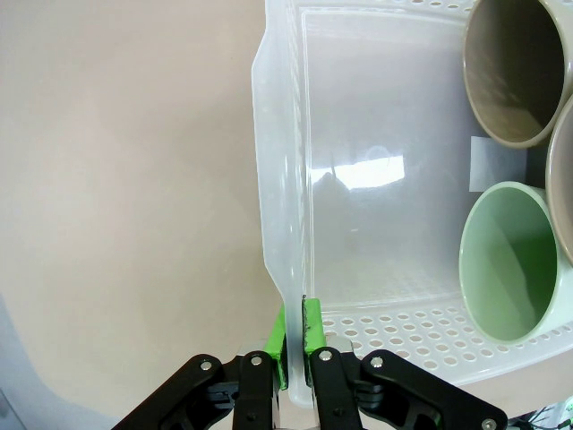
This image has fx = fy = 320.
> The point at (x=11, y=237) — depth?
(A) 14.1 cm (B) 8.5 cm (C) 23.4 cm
C
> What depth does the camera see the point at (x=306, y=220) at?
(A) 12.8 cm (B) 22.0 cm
B
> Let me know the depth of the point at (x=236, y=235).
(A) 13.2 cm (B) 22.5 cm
B
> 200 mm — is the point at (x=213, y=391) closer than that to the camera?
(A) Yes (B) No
A
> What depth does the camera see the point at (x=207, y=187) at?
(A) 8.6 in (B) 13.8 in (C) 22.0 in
A
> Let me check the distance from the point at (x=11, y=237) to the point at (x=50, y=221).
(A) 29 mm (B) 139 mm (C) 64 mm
C
